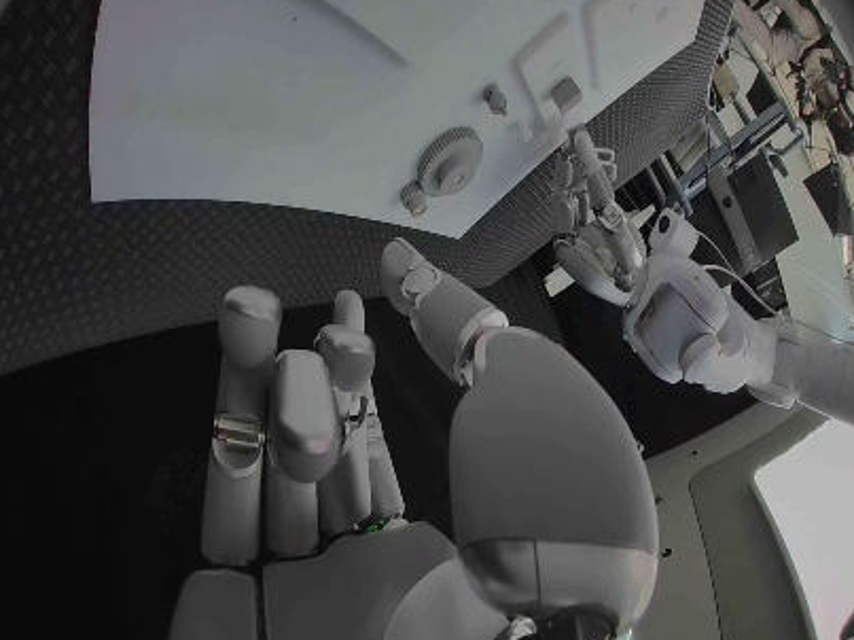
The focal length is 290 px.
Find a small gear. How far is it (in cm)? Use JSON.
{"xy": [452, 160], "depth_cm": 20.3}
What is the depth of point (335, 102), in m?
0.13
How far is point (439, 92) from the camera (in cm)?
15.6
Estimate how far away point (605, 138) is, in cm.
30.5
